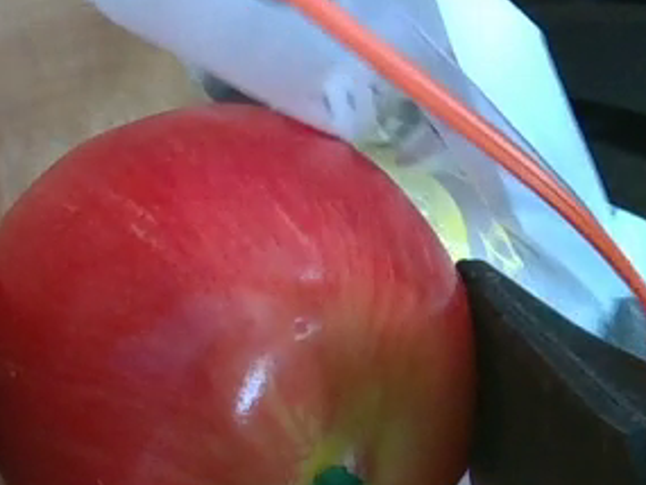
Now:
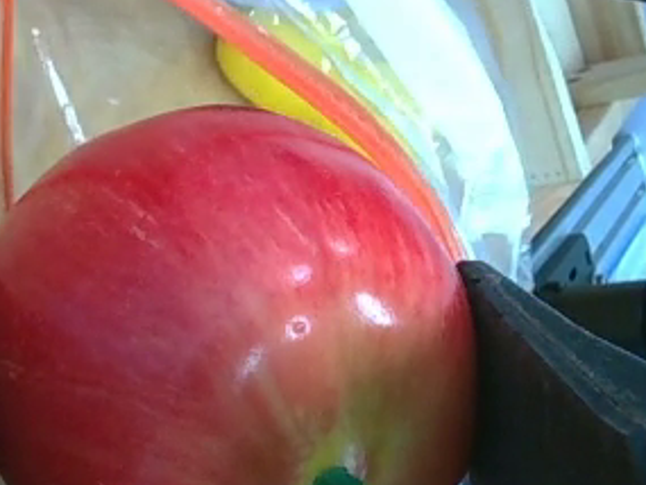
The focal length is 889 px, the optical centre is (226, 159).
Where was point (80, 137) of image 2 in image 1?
hidden
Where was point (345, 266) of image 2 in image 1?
moved
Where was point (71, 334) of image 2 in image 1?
moved
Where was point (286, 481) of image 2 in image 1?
moved
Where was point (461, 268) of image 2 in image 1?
on the gripper
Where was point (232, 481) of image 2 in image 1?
moved
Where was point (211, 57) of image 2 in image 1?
hidden
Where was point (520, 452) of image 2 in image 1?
on the gripper
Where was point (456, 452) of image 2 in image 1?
on the gripper
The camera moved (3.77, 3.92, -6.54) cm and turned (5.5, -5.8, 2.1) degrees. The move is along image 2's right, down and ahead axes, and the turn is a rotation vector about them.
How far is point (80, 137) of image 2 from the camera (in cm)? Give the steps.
Match in image 1: hidden, so can't triangulate
Depth ≈ 27.6 cm
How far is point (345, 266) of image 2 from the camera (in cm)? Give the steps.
Match in image 1: it moved, so can't triangulate
Depth ≈ 10.9 cm
